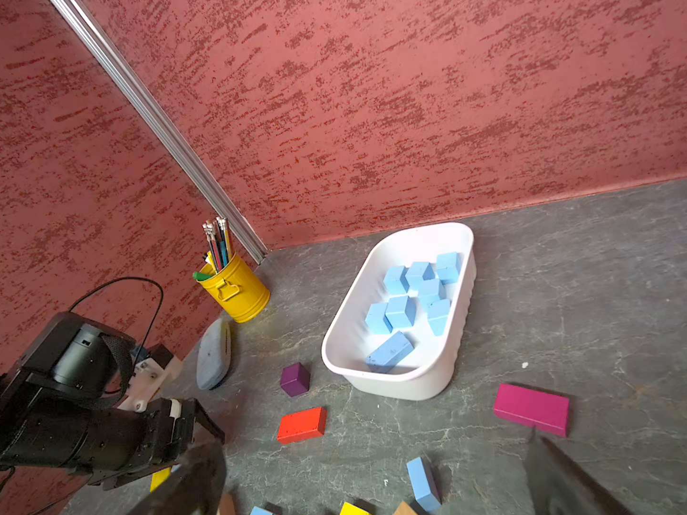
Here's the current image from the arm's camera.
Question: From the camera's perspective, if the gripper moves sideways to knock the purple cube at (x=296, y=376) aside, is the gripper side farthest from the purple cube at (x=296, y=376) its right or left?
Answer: Right

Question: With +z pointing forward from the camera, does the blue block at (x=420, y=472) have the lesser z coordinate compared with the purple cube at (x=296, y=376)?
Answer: Yes

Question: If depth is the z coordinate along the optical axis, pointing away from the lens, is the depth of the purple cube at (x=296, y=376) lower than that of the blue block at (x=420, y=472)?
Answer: No

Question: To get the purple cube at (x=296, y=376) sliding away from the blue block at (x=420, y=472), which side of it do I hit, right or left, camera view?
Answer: Right

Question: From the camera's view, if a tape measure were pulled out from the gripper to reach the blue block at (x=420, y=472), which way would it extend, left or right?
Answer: Right

